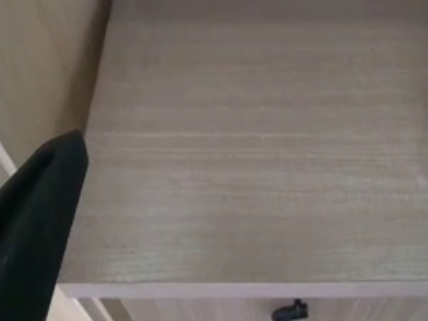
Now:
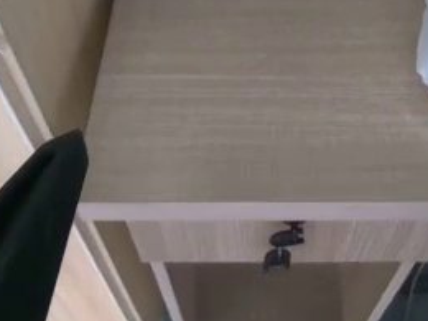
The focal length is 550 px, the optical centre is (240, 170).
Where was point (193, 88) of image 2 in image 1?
[188, 147]
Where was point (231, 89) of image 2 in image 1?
[229, 149]
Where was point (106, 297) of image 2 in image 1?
out of view
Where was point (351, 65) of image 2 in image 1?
[359, 119]
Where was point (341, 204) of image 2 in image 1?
[349, 284]
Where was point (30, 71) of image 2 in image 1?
[9, 137]
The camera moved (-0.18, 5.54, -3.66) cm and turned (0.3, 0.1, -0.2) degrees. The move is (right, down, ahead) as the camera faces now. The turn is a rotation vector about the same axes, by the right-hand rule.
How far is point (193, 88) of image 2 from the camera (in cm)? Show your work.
In image 1: (188, 147)
Lens distortion: small
Without the rotation = (188, 147) rotated by (-0.3, -0.1, 0.2) degrees = (187, 150)
Disparity in y = 150 - 88 = 62 px
Pixels from centre = 150 - 170 = -20 px
Depth = (focal length × move down - pixels from centre × move ahead) / disparity = (550 × 5.54 - (-20) × (-3.66)) / 62 = (3047 - 73.2) / 62 = 2973.8 / 62 = 48.0 cm
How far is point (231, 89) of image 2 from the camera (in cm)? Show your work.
In image 1: (229, 149)
Lens distortion: small
Without the rotation = (229, 149) rotated by (-0.3, -0.1, 0.2) degrees = (228, 152)
Disparity in y = 152 - 89 = 63 px
Pixels from centre = 152 - 170 = -18 px
Depth = (focal length × move down - pixels from centre × move ahead) / disparity = (550 × 5.54 - (-18) × (-3.66)) / 63 = (3047 - 65.88) / 63 = 2981.12 / 63 = 47.3 cm
